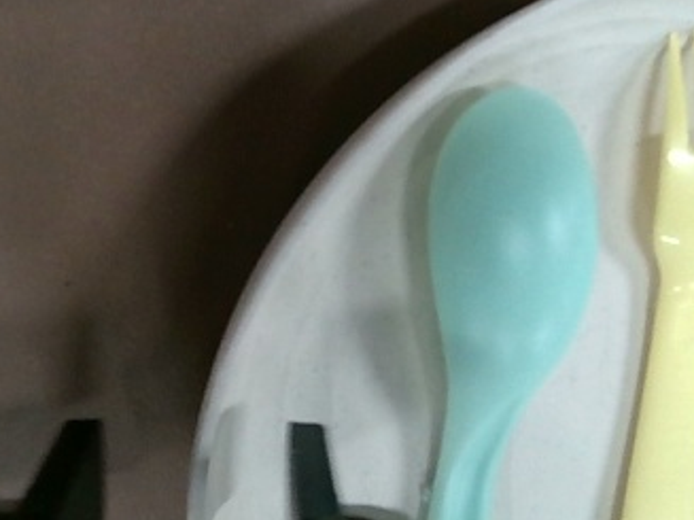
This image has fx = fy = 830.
I'd like the distance from the camera to point (x=319, y=355). In cm, please. Number only. -> 17.3
I'd like the distance from the camera to point (x=529, y=340). In cm, please. Number only. -> 17.0
I'd like the distance from the camera to point (x=313, y=151). In cm, please. Number only. -> 16.0
I'd like the distance from the camera to point (x=289, y=177). In cm, please. Number only. -> 16.0
I'd like the distance from the camera to point (x=620, y=77). In cm, please. Number only. -> 17.7
I'd like the distance from the camera to point (x=434, y=300). In cm, please. Number only. -> 17.2
What is the direct line distance between point (x=313, y=151) and point (x=620, y=77) in cm? Number only. -> 6.8
distance from point (x=289, y=177) to point (x=319, y=355) in cm? Number only. -> 3.8
